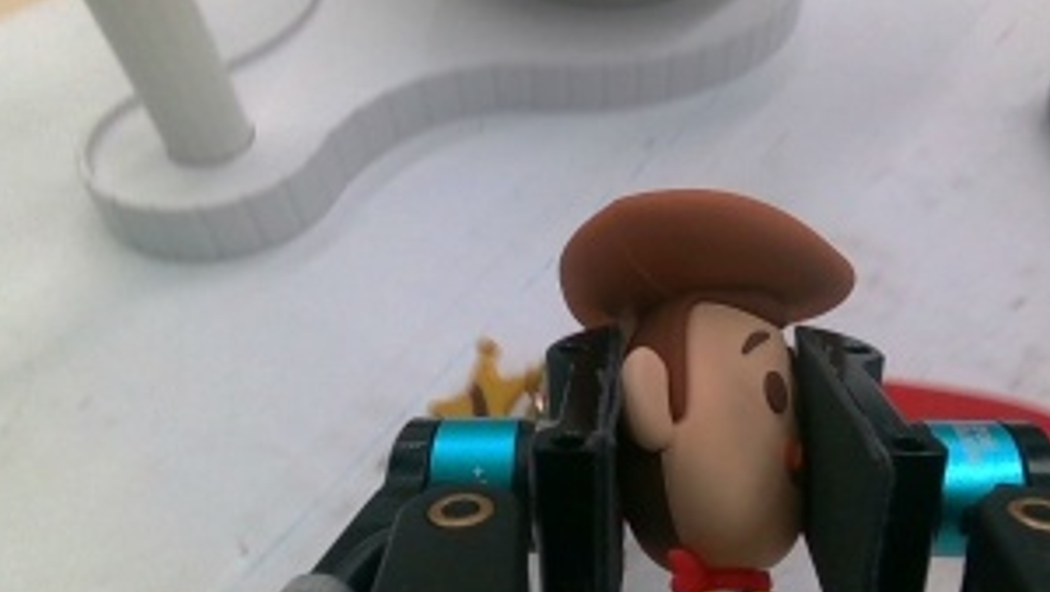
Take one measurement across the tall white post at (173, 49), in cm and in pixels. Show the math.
Physical size ~ 1.9 cm
Edges: (129, 72), (207, 33)
Size in the image = sqrt((207 - 129)**2 + (72 - 33)**2) = 87 px
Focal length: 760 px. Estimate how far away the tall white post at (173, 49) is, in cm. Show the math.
Distance from the camera = focal length * physical size / size in the image = 760 * 1.9 / 87 = 16.6 cm
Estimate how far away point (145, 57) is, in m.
0.163
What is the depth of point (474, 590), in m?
0.062
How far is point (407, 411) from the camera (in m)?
0.159
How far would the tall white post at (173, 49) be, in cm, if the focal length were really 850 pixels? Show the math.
Distance from the camera = focal length * physical size / size in the image = 850 * 1.9 / 87 = 18.6 cm
